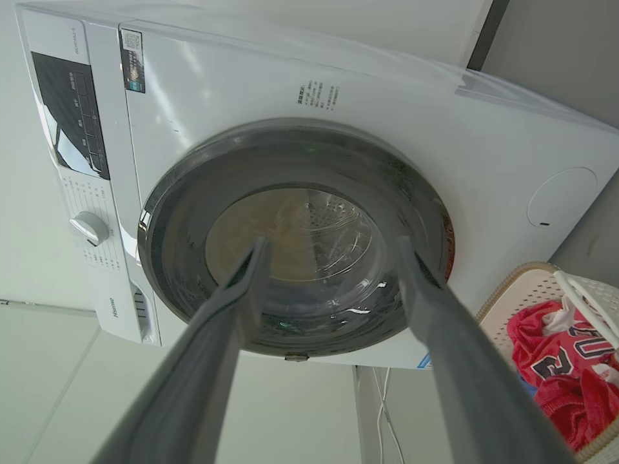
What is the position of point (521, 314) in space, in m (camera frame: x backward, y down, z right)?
(-0.524, 0.142, 0.364)

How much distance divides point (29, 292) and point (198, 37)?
1.484m

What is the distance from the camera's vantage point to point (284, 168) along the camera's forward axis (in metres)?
0.401

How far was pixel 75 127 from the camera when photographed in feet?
1.382

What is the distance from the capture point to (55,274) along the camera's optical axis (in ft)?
4.135

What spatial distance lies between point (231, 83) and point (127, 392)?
1248mm

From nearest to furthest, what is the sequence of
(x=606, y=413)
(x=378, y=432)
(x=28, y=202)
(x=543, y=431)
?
(x=543, y=431), (x=606, y=413), (x=28, y=202), (x=378, y=432)

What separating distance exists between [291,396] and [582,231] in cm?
123.9

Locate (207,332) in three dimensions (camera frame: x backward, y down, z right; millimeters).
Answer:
(-76, 24, -24)

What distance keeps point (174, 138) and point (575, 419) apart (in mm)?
651

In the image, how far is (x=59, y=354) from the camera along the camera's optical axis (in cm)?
123.7

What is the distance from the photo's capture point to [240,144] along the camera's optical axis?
37.0 centimetres

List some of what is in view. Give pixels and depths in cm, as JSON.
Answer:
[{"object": "door", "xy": [176, 226], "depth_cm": 46.1}]

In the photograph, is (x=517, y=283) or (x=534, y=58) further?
(x=534, y=58)

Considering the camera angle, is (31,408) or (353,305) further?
(31,408)

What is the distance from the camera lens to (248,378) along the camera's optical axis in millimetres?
1395

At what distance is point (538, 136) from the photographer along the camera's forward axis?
412 millimetres

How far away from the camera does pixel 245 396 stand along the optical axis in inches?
52.67
